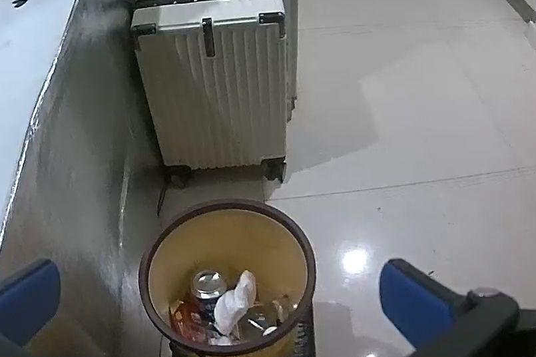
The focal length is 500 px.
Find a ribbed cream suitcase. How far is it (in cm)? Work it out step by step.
Location: (211, 44)
Opposite edges: (144, 82), (286, 75)
Size in the image = √((286 - 144)² + (82 - 75)²) = 142 px
Actual size ≈ 33.4 cm
Distance = focal length · actual size / size in the image = 500 · 33.4 / 142 = 117.6 cm
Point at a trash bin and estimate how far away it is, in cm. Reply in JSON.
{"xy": [233, 236], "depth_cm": 79.0}
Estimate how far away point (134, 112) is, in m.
1.103
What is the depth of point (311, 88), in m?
1.654
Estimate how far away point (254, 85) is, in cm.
117.0
